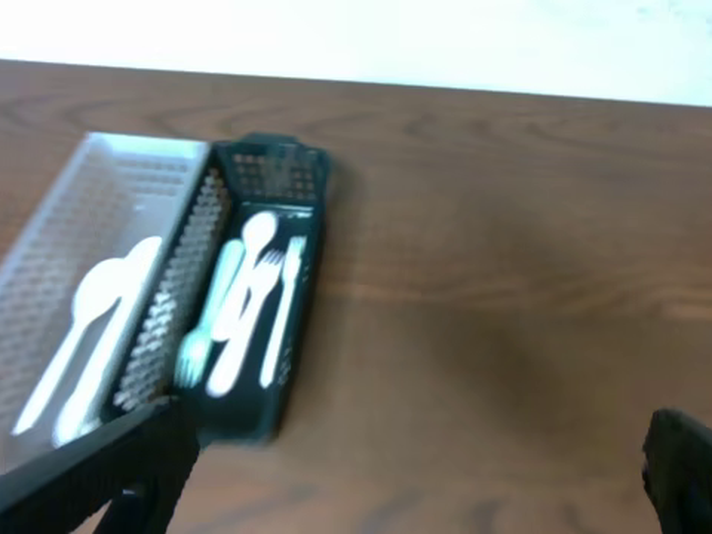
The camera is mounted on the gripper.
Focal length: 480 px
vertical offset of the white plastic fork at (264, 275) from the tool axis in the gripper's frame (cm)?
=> Down by 14.4 cm
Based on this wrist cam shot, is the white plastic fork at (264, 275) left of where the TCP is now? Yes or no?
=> Yes
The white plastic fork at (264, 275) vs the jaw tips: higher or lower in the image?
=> Higher
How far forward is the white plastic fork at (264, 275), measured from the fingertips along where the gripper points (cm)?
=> 37.3 cm
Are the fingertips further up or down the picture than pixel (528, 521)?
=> Up
